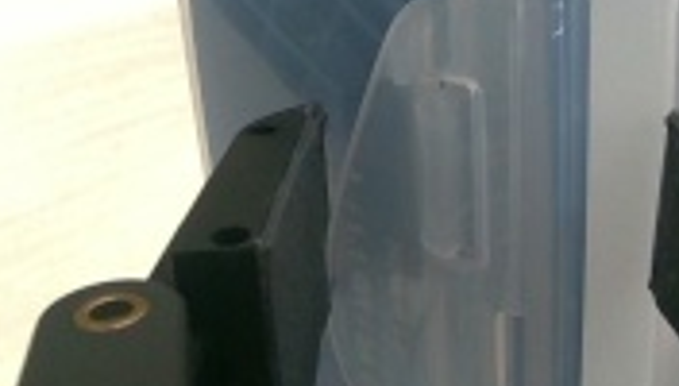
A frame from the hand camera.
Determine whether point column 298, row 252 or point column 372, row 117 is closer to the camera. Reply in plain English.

point column 298, row 252

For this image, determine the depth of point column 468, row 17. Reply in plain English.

Estimated at 10.2 cm.

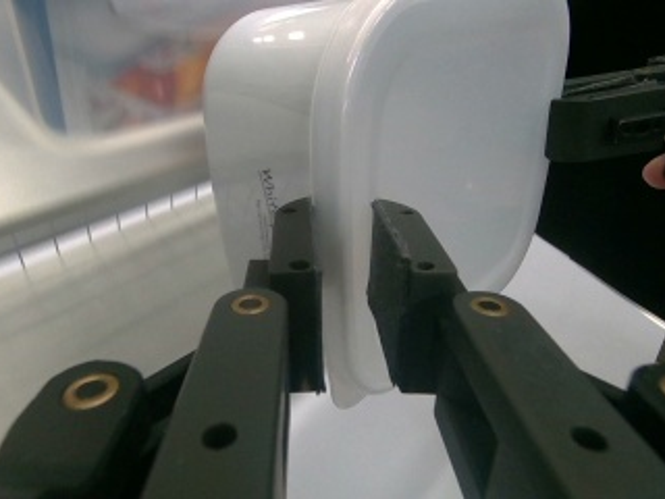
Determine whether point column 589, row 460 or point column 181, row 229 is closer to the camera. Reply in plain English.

point column 589, row 460

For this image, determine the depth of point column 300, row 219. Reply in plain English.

Estimated at 10.4 cm.

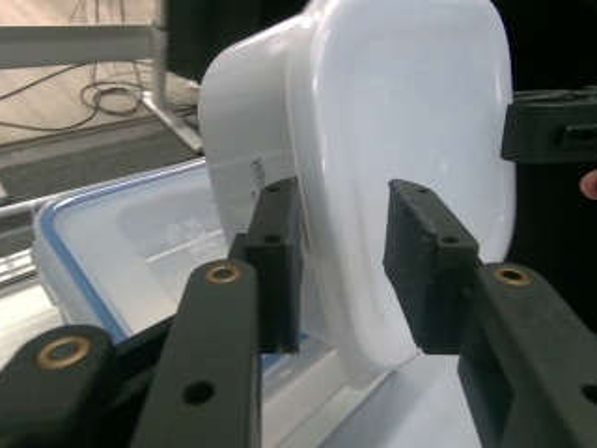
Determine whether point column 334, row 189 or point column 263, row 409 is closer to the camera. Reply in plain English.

point column 334, row 189

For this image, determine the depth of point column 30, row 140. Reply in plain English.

Estimated at 155.5 cm.

